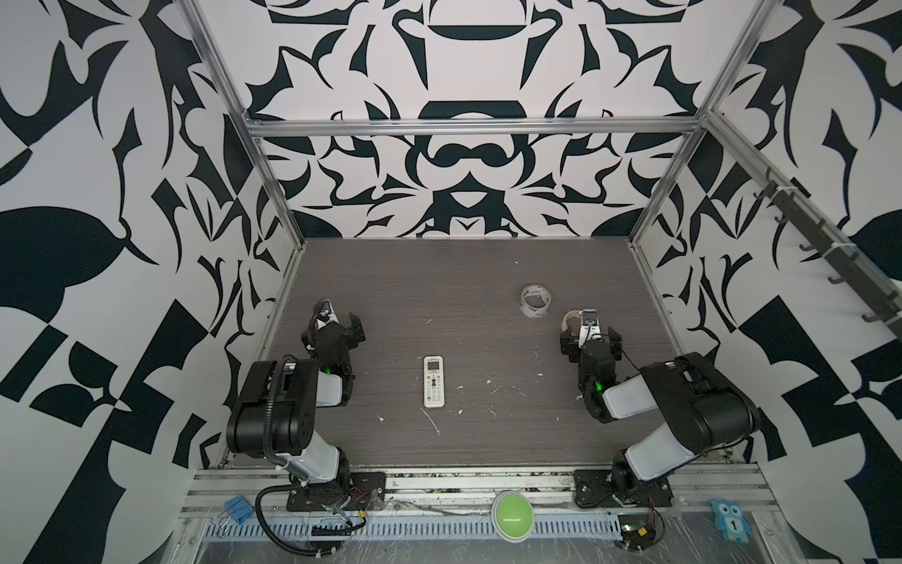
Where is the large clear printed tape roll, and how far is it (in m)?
(530, 311), 1.008 m
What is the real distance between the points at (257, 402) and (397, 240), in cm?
82.3
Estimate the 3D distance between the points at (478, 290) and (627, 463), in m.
0.577
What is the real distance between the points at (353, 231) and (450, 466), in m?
0.814
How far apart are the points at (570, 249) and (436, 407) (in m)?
0.731
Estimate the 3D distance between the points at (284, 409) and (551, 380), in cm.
66.4
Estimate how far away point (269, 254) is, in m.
1.104
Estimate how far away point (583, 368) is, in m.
0.762
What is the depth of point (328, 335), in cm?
73.3
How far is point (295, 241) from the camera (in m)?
1.243
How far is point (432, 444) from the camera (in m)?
0.819
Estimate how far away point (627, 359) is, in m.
0.831
